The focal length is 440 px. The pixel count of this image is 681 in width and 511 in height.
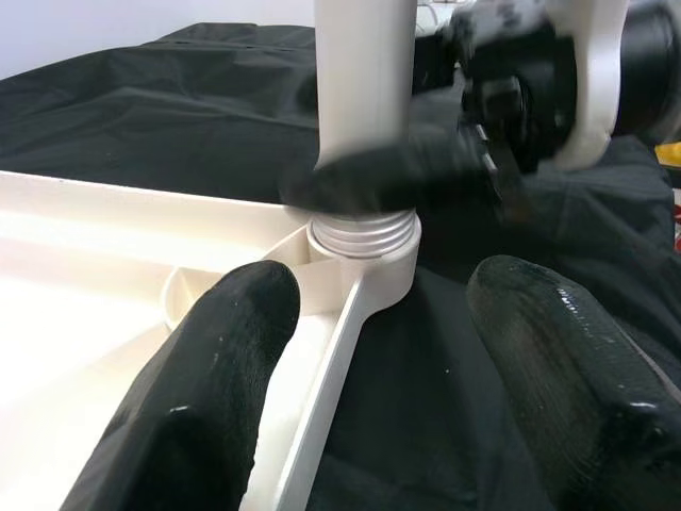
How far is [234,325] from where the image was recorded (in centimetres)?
7.0

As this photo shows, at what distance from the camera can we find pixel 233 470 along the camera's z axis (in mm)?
64

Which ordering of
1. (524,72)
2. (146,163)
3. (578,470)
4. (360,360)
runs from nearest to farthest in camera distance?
(578,470) → (524,72) → (360,360) → (146,163)

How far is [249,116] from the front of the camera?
0.41 metres

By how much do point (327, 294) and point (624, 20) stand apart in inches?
5.82

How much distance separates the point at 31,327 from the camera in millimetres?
210

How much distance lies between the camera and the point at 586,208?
0.27 meters

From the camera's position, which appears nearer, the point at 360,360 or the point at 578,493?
the point at 578,493

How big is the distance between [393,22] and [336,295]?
0.12 metres

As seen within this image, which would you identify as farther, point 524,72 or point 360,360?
point 360,360

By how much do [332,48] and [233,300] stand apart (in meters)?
0.11

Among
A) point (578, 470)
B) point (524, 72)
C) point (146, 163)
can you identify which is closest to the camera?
point (578, 470)

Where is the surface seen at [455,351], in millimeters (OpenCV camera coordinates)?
(53, 44, 197)

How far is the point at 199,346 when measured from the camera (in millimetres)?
64

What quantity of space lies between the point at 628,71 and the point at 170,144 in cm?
34.4

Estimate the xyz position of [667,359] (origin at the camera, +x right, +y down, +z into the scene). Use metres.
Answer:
(0.152, 0.048, 0.196)

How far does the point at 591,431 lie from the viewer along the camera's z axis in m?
0.06

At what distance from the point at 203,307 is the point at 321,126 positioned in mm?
120

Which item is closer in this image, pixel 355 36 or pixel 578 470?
pixel 578 470

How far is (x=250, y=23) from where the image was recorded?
76.5 centimetres

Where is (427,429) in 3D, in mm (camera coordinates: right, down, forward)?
(34, 70, 171)

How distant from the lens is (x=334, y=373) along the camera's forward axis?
0.16 m

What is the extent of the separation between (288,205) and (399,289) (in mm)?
66
